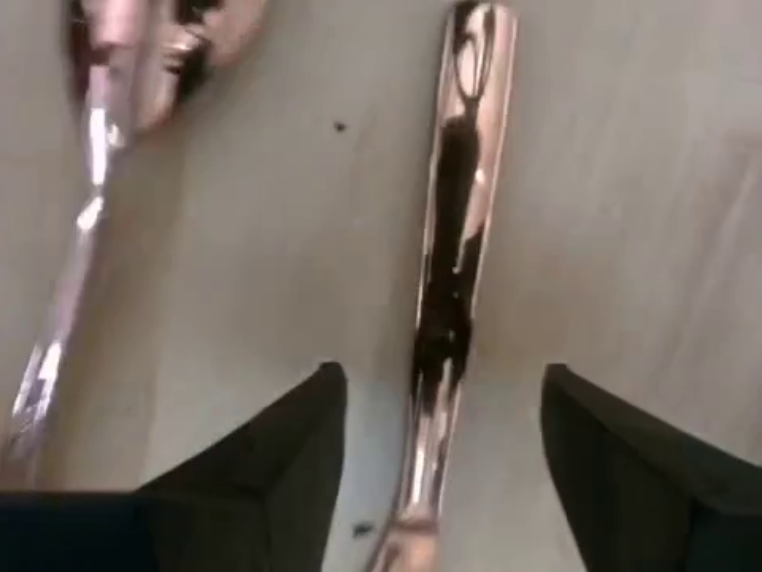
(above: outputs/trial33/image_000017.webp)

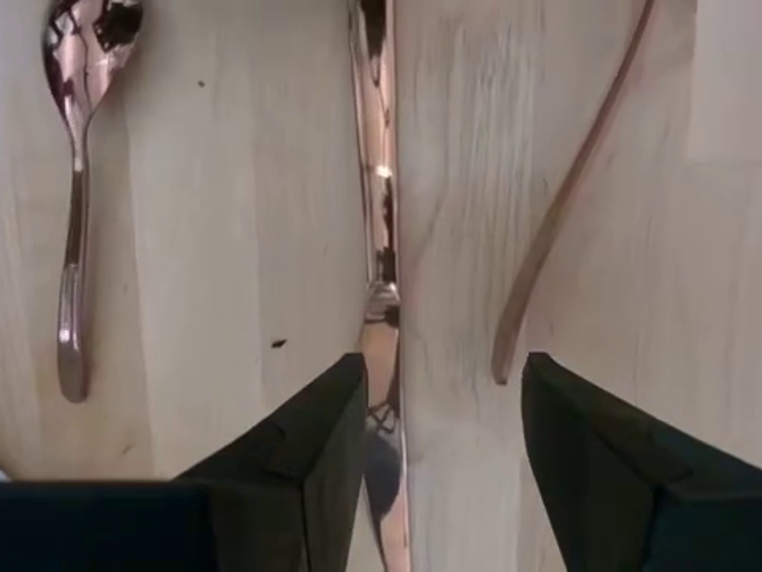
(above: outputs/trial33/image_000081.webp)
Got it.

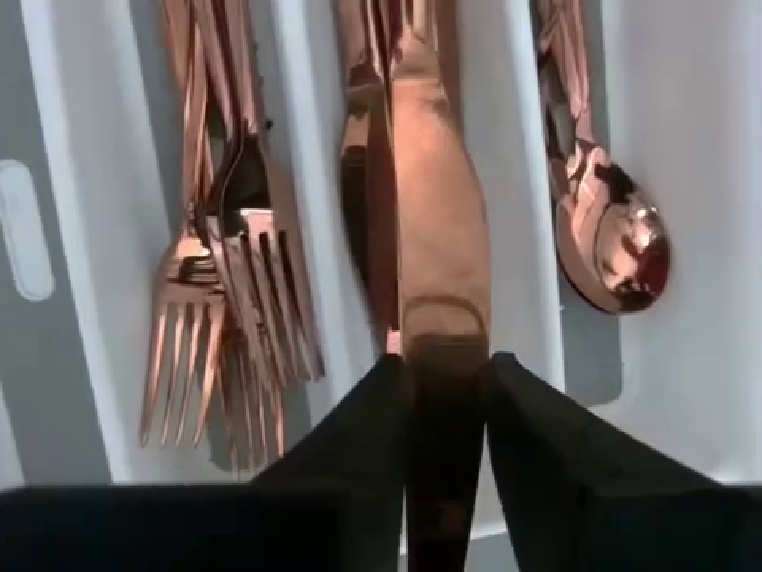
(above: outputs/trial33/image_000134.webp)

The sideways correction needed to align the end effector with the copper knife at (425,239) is 4 mm to the left.
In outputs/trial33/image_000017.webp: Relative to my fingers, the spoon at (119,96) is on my left.
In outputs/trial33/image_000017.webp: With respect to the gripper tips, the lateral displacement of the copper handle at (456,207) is 3 mm to the right.
